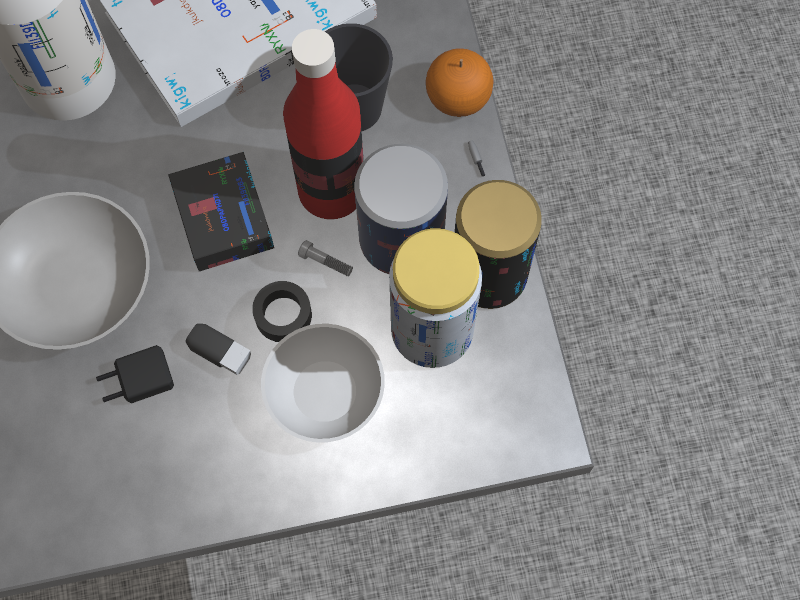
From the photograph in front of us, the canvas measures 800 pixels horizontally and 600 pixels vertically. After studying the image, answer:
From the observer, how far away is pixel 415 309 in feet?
2.963

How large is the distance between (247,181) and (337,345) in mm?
165

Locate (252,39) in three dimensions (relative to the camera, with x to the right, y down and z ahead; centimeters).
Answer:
(-13.4, -23.7, 110.7)

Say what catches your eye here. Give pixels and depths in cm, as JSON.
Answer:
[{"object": "plug", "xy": [218, 348], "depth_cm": 100.7}, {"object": "can", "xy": [500, 237], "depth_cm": 92.9}]

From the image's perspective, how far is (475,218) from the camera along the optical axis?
0.935 metres

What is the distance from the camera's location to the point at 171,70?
109.6 cm

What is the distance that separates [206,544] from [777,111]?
3.905 ft

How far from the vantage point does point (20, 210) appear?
3.402 ft

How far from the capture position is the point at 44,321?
1030 mm

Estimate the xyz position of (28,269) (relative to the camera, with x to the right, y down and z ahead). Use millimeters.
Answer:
(-319, -26, 1048)

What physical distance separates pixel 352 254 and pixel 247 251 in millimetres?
90

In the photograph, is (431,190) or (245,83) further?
(245,83)

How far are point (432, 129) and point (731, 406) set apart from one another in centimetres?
74.8

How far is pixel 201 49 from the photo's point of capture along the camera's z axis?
1103 millimetres

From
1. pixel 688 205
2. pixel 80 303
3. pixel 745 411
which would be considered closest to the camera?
pixel 80 303

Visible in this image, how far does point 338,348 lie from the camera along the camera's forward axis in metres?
1.014

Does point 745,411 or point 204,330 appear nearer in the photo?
point 204,330

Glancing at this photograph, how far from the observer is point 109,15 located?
1140 millimetres
